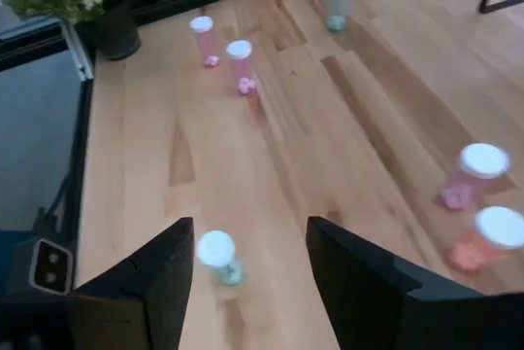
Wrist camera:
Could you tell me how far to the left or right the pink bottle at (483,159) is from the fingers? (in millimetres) Right by 170 millimetres.
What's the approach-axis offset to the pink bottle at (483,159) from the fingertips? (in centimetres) 11.2 centimetres.
